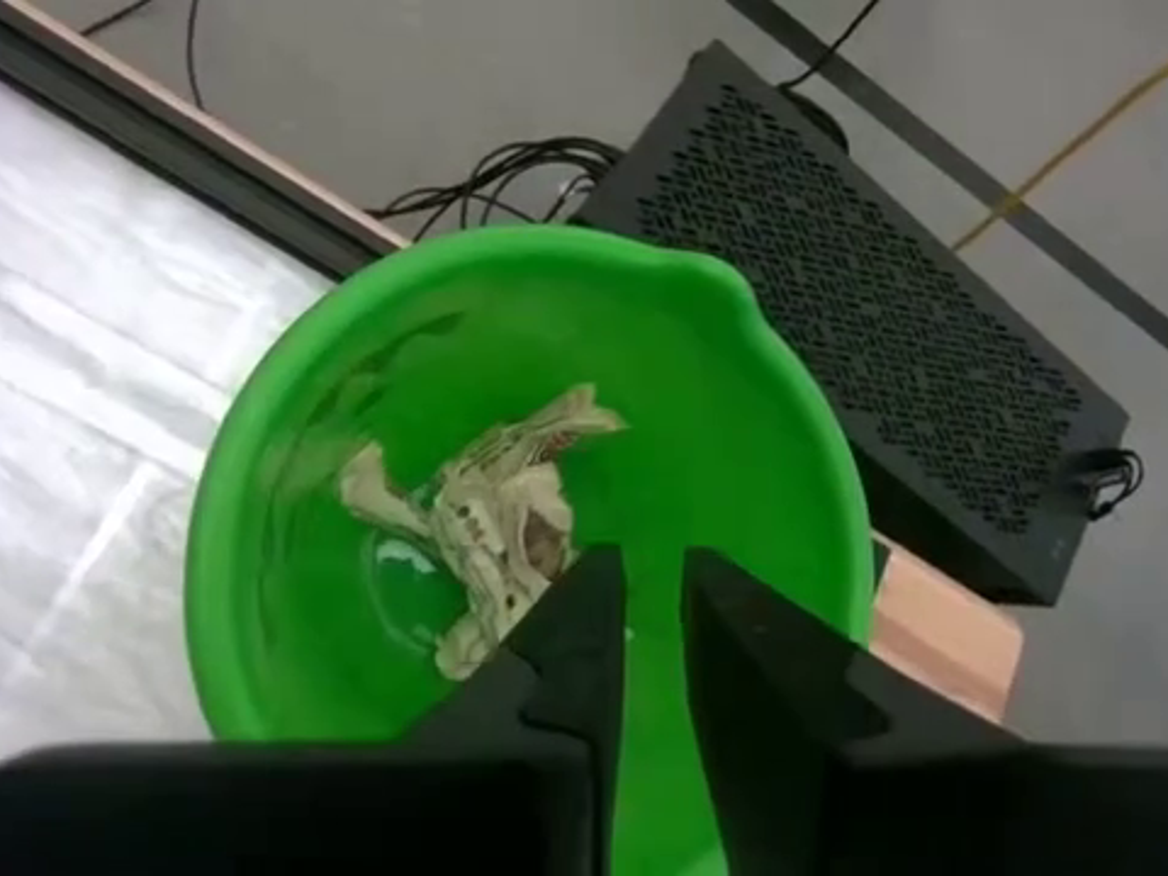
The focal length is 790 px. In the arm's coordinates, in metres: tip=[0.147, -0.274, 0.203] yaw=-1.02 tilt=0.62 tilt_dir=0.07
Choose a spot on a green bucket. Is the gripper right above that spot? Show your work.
Green bucket: pixel (675, 463)
Where the gripper would land: (441, 583)
Offset right in the image ~ 0.069 m
Offset up in the image ~ 0.040 m
Image right, in the arm's axes = (cos(yaw), sin(yaw)) = (cos(-1.02), sin(-1.02)) = (0.523, -0.852)
Image up, in the arm's axes = (-sin(yaw), cos(yaw)) = (0.852, 0.523)
Move = offset right * image right + offset up * image up = 0.069 * (0.523, -0.852) + 0.040 * (0.852, 0.523) = (0.070, -0.038) m
Target = tip + move = (0.147, -0.274) + (0.070, -0.038) = (0.217, -0.312) m
Length of the move = sqrt(0.070**2 + (-0.038)**2) = 0.080 m
Lined up (within 0.02 m)? 0.080 >= 0.02, so no
